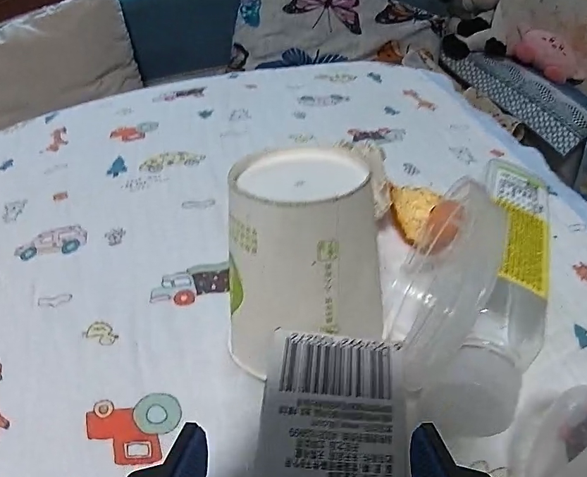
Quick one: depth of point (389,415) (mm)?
about 107 mm
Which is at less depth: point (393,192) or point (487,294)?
point (487,294)
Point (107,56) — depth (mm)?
about 923 mm
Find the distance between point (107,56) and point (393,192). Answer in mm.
about 928 mm
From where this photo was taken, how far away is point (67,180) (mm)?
about 316 mm
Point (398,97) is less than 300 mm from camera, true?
no
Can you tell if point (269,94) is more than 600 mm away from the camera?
no
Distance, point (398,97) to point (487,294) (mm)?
about 357 mm
